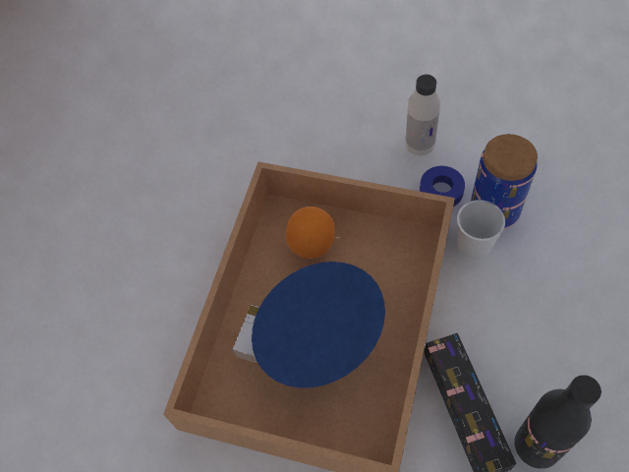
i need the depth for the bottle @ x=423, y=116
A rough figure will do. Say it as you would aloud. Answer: One hundred six centimetres.
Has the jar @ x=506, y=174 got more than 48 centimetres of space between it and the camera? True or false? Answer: True.
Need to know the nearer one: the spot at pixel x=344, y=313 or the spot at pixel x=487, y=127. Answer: The spot at pixel x=344, y=313.
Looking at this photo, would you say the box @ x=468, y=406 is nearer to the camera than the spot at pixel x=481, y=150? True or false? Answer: True.
